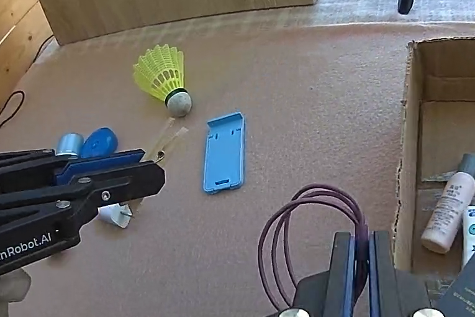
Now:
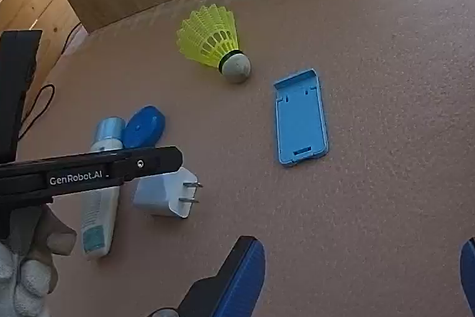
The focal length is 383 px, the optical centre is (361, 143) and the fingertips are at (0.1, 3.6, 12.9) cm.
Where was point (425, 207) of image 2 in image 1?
[311, 238]
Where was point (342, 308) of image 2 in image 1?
[236, 314]
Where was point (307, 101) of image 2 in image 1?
[231, 139]
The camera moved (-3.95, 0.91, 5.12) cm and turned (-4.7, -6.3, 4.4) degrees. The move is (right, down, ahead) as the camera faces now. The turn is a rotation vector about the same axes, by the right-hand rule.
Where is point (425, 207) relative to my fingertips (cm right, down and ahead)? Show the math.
Match in image 1: (311, 238)
Lens distortion: small
Corrected for the turn = (311, 238) rotated by (4.7, 6.3, -4.4) degrees = (360, 207)
Parallax in x = 360 - 425 = -65 px
Pixels from centre = 360 - 361 = -1 px
Depth = (focal length * move right - pixels from centre * move ahead) / parallax = (383 * (-3.95) - (-1) * 5.12) / (-65) = (-1512.85 - (-5.12)) / (-65) = -1507.73 / (-65) = 23.2 cm
Right of the camera = (x - centre x) * depth / focal length = (425 - 361) * 23.2 / 383 = 3.9 cm
Down from the camera = (y - centre y) * depth / focal length = (207 - 143) * 23.2 / 383 = 3.9 cm
Offset = (right, down, depth) - fingertips = (3.9, 3.9, 23.2) - (0.1, 3.6, 12.9) = (3.8, 0.3, 10.3) cm
Between the fingers? no
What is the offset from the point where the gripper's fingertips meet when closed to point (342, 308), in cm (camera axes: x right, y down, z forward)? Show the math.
Match in image 1: (236, 314)
Lens distortion: too large to triangulate
Depth by eye ~ 20.5 cm
Right of the camera ~ -1.1 cm
Down from the camera ~ 9.4 cm
Offset = (right, down, depth) - fingertips = (-1.1, 9.4, 20.5) - (0.1, 3.6, 12.9) = (-1.2, 5.8, 7.6) cm
Between the fingers? no
